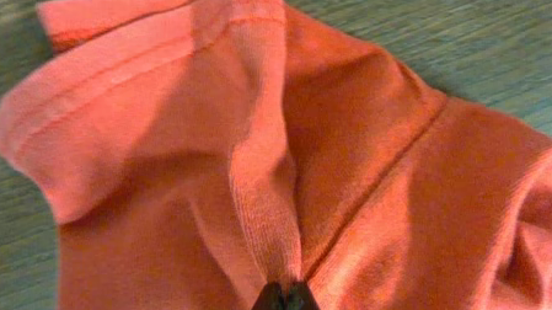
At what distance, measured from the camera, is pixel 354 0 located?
0.140m

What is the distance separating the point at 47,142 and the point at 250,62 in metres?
0.066

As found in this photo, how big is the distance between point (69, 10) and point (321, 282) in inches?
4.33

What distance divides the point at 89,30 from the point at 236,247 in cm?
8.0

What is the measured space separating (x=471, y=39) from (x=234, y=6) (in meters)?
0.087

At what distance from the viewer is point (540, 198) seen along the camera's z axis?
0.397ft

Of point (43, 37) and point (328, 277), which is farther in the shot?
point (43, 37)

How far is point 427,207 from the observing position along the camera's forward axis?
120mm

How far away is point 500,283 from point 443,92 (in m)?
0.069

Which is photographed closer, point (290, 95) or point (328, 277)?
point (328, 277)

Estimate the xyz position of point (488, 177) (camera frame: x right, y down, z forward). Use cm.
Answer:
(6.4, 0.7, 11.7)

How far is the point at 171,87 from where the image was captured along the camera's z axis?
12.9cm

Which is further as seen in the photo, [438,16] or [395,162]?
[438,16]

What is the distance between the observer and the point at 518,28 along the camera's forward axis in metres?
0.145

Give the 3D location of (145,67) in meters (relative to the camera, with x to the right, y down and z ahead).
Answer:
(-0.041, -0.028, 0.127)

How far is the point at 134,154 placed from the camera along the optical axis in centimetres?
13.0

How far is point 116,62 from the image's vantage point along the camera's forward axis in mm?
124

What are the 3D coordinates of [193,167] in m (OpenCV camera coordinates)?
(-0.026, 0.004, 0.127)

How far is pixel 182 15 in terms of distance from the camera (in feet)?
0.417

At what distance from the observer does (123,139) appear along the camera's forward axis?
0.128m
